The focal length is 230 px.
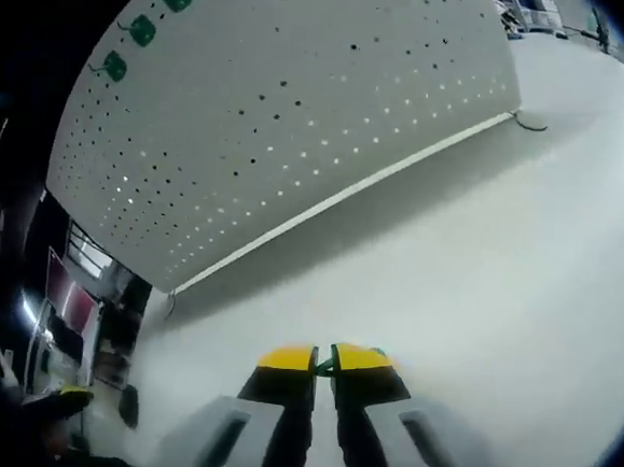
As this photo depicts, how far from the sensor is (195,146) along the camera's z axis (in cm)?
21.5

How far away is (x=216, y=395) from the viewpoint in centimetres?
19.0

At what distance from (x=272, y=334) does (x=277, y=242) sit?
0.127m

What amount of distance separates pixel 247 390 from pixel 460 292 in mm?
149

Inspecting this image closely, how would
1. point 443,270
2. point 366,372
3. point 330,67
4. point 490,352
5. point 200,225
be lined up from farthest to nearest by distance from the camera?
point 200,225 > point 330,67 > point 443,270 > point 490,352 > point 366,372

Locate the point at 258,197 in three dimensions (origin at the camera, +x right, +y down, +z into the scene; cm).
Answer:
(-6.5, -4.4, 26.9)

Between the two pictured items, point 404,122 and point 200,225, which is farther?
point 200,225

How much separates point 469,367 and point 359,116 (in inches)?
9.47

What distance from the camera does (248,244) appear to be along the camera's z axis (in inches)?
12.95

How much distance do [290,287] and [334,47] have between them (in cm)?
24.8

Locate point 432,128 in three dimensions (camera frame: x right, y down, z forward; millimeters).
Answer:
(140, -125, 220)

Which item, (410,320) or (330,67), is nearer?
(410,320)

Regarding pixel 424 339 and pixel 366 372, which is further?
pixel 424 339

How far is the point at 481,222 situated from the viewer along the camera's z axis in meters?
0.156

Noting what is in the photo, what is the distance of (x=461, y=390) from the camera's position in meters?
0.093

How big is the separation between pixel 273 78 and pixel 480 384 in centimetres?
29.4

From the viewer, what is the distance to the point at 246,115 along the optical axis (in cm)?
20.1

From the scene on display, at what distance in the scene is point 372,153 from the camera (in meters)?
0.242

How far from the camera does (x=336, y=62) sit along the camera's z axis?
172 mm

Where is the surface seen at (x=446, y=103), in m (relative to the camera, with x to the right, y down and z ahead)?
(0.153, -0.152, 0.198)

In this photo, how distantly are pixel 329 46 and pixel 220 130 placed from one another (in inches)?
5.45

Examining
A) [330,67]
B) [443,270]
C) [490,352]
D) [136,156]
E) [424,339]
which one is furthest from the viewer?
[136,156]

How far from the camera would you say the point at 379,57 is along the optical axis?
167mm
